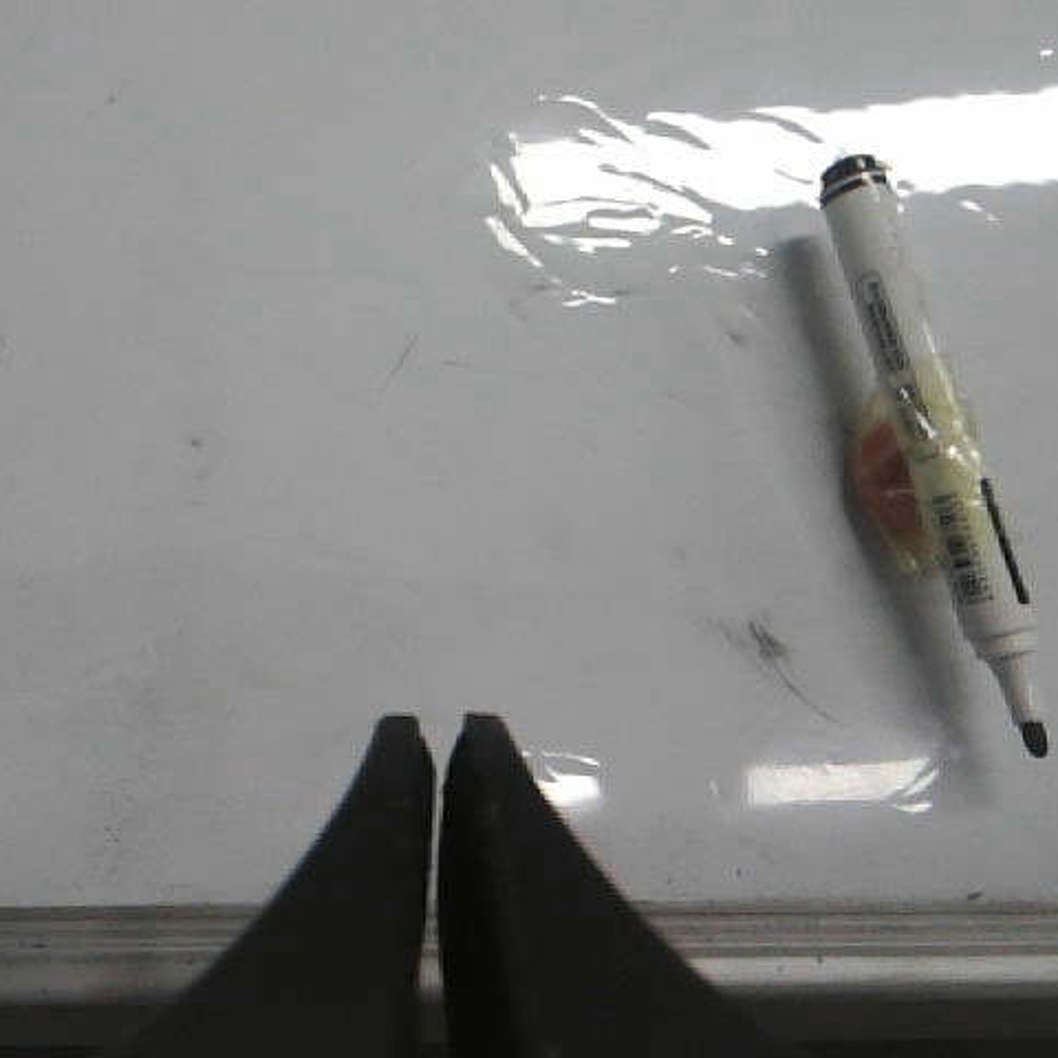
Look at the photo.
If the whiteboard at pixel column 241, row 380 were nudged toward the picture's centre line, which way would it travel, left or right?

right

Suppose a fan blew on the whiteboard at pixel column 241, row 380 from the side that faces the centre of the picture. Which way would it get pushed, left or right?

left

